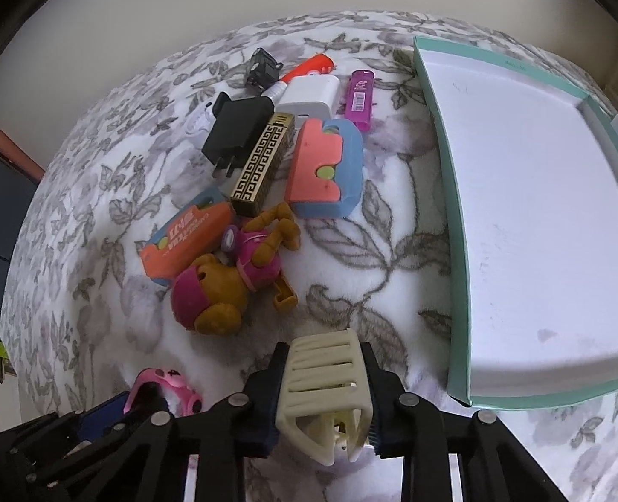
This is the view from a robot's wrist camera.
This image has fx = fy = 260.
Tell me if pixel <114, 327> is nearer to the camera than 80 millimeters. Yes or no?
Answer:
No.
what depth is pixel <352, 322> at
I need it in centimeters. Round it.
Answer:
I'd estimate 13 centimeters.
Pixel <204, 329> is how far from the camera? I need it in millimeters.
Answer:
I'd say 112 millimeters.
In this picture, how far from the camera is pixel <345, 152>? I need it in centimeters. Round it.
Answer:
About 14 centimeters.
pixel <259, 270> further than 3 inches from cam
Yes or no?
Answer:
Yes.
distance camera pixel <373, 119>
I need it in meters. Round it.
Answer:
Roughly 0.18 meters.
